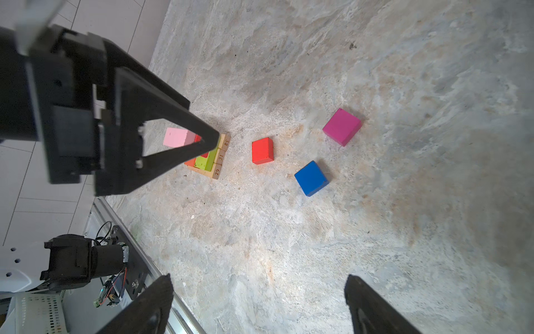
Operator: Switching this landscape shot to portrait by rotating it 90 degrees to the right, is the red cube near (262, 146) below or above the magenta cube near (343, 124)?
Robot: above
Operator: In 'from the camera, the red cube near (262, 146) is on the ___ of the magenta cube near (343, 124)', which option is correct, left or right?
Robot: left
